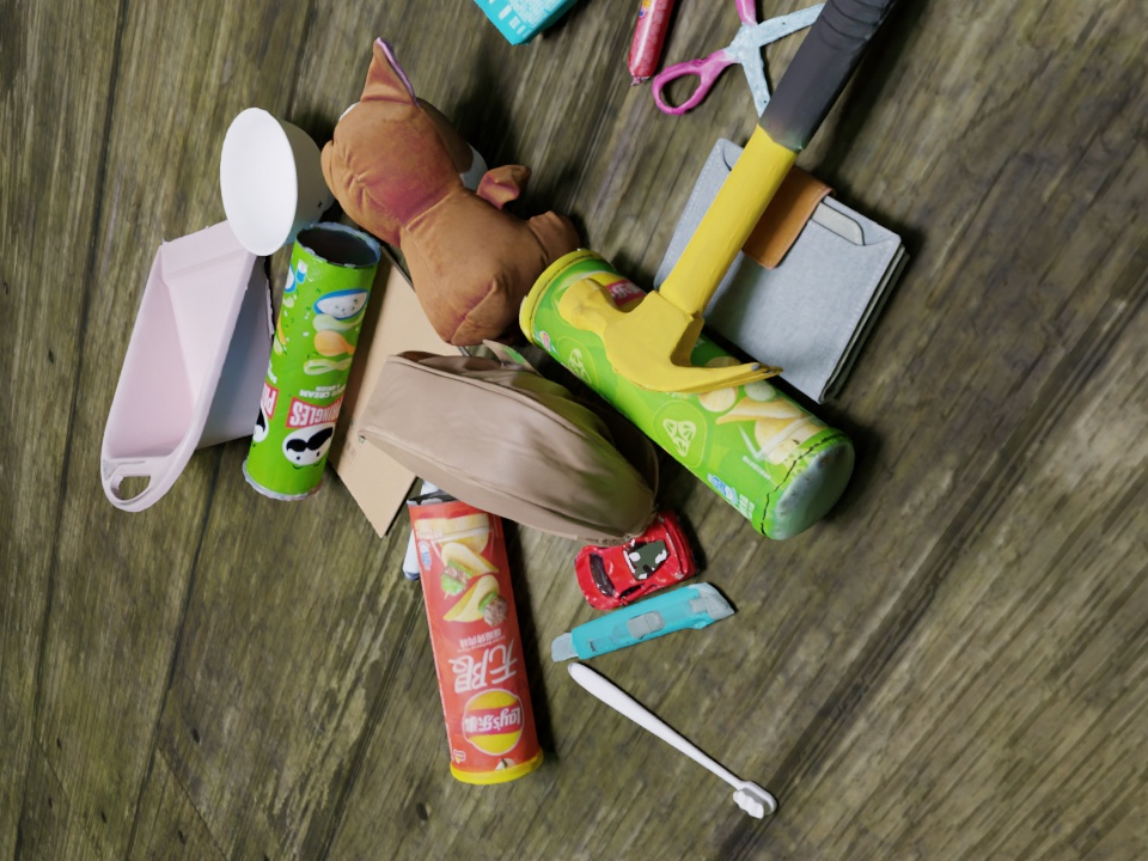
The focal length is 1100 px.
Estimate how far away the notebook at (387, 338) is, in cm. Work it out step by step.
Opposite edges: (385, 254), (378, 535)
Physical size ~ 23.6 cm
Size in the image = sqrt((385 - 378)**2 + (535 - 254)**2) = 281 px
Depth = focal length * physical size / size in the image = 1100 * 23.6 / 281 = 92.4 cm
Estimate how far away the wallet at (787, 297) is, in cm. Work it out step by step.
Opposite edges: (679, 218), (874, 324)
Physical size ~ 12.4 cm
Size in the image = sqrt((874 - 679)**2 + (324 - 218)**2) = 222 px
Depth = focal length * physical size / size in the image = 1100 * 12.4 / 222 = 61.4 cm
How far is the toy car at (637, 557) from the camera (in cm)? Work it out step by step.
Opposite edges: (580, 589), (689, 538)
Physical size ~ 8.0 cm
Size in the image = sqrt((689 - 580)**2 + (589 - 538)**2) = 120 px
Depth = focal length * physical size / size in the image = 1100 * 8.0 / 120 = 73.3 cm
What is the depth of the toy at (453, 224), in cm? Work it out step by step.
Opposite edges: (335, 124), (527, 293)
Physical size ~ 17.4 cm
Size in the image = sqrt((527 - 335)**2 + (293 - 124)**2) = 256 px
Depth = focal length * physical size / size in the image = 1100 * 17.4 / 256 = 74.8 cm
